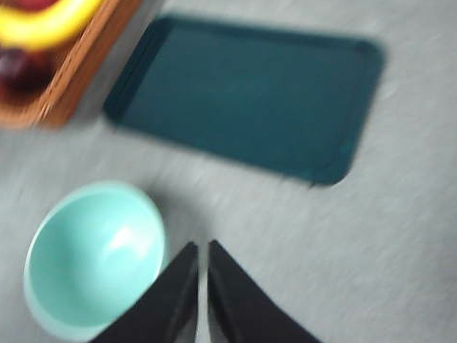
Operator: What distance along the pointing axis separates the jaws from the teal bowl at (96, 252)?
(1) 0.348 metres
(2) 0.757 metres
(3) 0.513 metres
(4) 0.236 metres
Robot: (4) 0.236 metres
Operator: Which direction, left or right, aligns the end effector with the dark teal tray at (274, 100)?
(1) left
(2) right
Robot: (2) right
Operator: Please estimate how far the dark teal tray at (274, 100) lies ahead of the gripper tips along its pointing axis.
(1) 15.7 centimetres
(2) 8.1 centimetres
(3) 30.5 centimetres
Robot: (3) 30.5 centimetres
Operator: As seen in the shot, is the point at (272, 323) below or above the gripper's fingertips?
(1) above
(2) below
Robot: (2) below
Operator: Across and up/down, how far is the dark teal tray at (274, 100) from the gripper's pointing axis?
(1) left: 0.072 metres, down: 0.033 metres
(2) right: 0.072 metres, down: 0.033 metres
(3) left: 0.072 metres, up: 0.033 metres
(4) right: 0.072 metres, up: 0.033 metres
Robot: (2) right: 0.072 metres, down: 0.033 metres
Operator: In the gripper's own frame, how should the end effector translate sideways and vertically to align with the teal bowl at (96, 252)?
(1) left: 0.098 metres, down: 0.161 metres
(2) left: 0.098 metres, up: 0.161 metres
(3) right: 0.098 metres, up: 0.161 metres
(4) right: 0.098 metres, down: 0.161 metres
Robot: (1) left: 0.098 metres, down: 0.161 metres
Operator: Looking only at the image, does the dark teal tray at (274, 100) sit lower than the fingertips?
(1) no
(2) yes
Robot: (1) no
